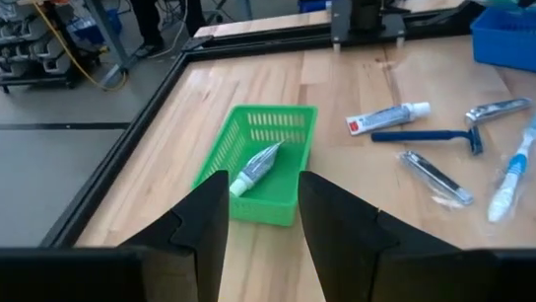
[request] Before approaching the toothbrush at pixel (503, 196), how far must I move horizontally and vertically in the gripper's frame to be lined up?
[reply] Right: 24.7 cm, down: 10.7 cm
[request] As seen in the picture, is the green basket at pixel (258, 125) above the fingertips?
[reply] Yes
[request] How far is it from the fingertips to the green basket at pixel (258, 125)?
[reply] About 32.3 cm
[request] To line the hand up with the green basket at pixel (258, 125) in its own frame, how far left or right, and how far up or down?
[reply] Right: 1.9 cm, down: 8.4 cm
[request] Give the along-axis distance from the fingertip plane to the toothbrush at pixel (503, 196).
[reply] About 16.9 cm
